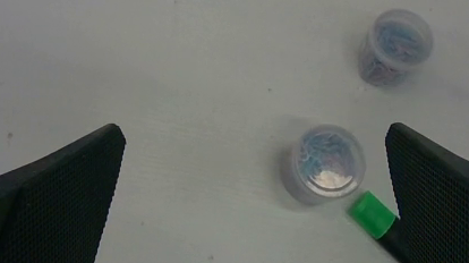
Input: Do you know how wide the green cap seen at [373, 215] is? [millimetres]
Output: 34
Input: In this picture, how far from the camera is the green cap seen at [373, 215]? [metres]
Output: 0.373
